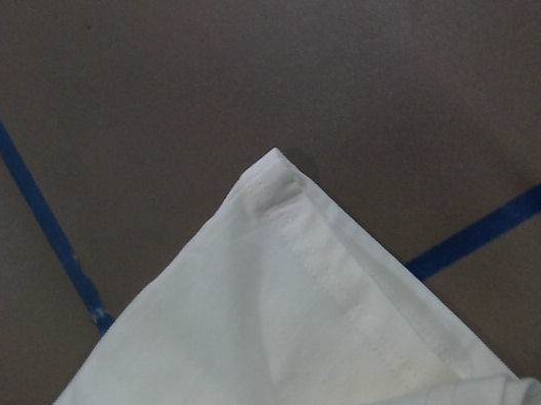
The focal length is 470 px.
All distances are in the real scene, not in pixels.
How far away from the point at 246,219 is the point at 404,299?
7.5 cm

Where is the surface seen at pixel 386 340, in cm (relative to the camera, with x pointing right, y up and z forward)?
(4.8, -5.7, 19.2)

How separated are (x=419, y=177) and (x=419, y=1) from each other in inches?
2.92

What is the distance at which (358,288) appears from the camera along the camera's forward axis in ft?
0.643

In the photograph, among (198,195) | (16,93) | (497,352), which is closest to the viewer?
(497,352)

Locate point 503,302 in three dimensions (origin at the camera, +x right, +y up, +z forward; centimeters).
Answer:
(9.4, -4.0, 18.8)

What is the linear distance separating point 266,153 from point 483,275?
0.343 feet

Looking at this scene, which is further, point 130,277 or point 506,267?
point 130,277

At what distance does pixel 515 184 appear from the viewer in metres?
0.188

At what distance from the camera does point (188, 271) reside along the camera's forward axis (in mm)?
215

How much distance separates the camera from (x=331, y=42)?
0.680 feet

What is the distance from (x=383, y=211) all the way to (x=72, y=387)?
172 millimetres

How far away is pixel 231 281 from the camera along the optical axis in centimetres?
20.8

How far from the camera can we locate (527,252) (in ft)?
0.613

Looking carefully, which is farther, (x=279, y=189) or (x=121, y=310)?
(x=121, y=310)

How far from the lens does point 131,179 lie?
0.747 ft

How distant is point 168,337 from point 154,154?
0.283 ft

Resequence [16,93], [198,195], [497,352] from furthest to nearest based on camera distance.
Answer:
1. [16,93]
2. [198,195]
3. [497,352]

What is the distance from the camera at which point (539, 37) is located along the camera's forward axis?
0.188 metres

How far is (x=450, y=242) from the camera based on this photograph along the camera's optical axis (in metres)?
0.193

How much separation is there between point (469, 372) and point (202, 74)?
6.79 inches

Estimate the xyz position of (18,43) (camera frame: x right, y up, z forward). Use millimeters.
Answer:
(-130, 83, 245)

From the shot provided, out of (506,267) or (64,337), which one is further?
(64,337)
